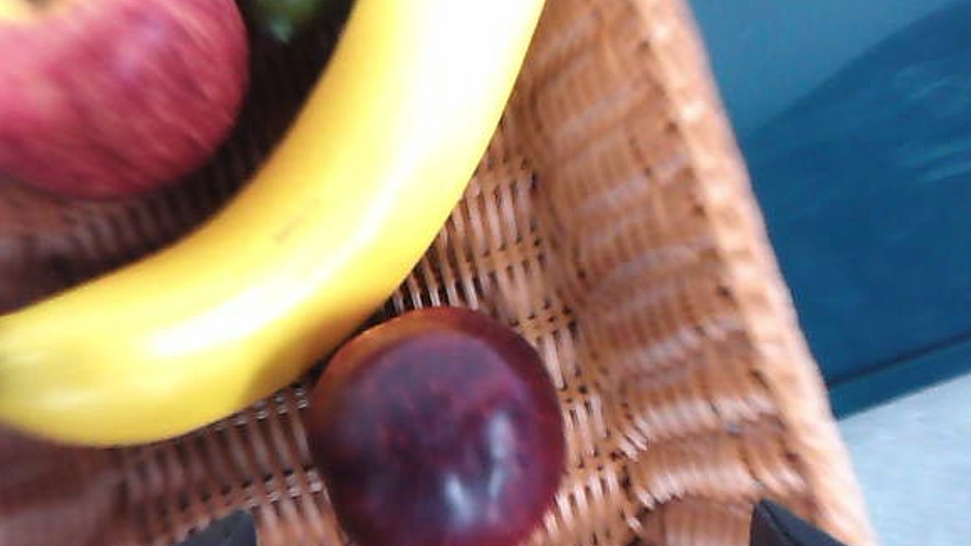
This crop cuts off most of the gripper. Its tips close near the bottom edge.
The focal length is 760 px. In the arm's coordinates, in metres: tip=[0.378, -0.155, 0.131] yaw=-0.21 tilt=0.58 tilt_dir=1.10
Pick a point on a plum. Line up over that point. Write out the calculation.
Plum: pixel (439, 437)
Going straight down, the gripper lands at: (484, 521)
Error right in the image ≈ -0.010 m
Error up in the image ≈ 0.017 m
Image right, in the arm's axes = (cos(yaw), sin(yaw)) = (cos(-0.21), sin(-0.21)) = (0.978, -0.208)
Image up, in the arm's axes = (-sin(yaw), cos(yaw)) = (0.208, 0.978)
Move = error right * image right + error up * image up = -0.010 * (0.978, -0.208) + 0.017 * (0.208, 0.978) = (-0.006, 0.019) m
New position = tip + move = (0.378, -0.155) + (-0.006, 0.019) = (0.372, -0.136) m
Distance to move = sqrt((-0.006)^2 + 0.019^2) = 0.01992 m
Lined up to begin with (within 0.02 m)? 0.01992 < 0.02, so yes
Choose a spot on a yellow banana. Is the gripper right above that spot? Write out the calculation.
Yellow banana: pixel (278, 261)
Going straight down, the gripper lands at: (484, 521)
Error right in the image ≈ -0.045 m
Error up in the image ≈ 0.057 m
Image right, in the arm's axes = (cos(yaw), sin(yaw)) = (cos(-0.21), sin(-0.21)) = (0.978, -0.208)
Image up, in the arm's axes = (-sin(yaw), cos(yaw)) = (0.208, 0.978)
Move = error right * image right + error up * image up = -0.045 * (0.978, -0.208) + 0.057 * (0.208, 0.978) = (-0.032, 0.065) m
New position = tip + move = (0.378, -0.155) + (-0.032, 0.065) = (0.346, -0.090) m
Distance to move = sqrt((-0.032)^2 + 0.065^2) = 0.072 m
Lined up (within 0.02 m)? 0.072 >= 0.02, so no
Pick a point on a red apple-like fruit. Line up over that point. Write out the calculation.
Red apple-like fruit: pixel (99, 66)
Going straight down, the gripper lands at: (484, 521)
Error right in the image ≈ -0.077 m
Error up in the image ≈ 0.088 m
Image right, in the arm's axes = (cos(yaw), sin(yaw)) = (cos(-0.21), sin(-0.21)) = (0.978, -0.208)
Image up, in the arm's axes = (-sin(yaw), cos(yaw)) = (0.208, 0.978)
Move = error right * image right + error up * image up = -0.077 * (0.978, -0.208) + 0.088 * (0.208, 0.978) = (-0.057, 0.102) m
New position = tip + move = (0.378, -0.155) + (-0.057, 0.102) = (0.321, -0.053) m
Distance to move = sqrt((-0.057)^2 + 0.102^2) = 0.117 m
Lined up to begin with (within 0.02 m)? 0.117 >= 0.02, so no
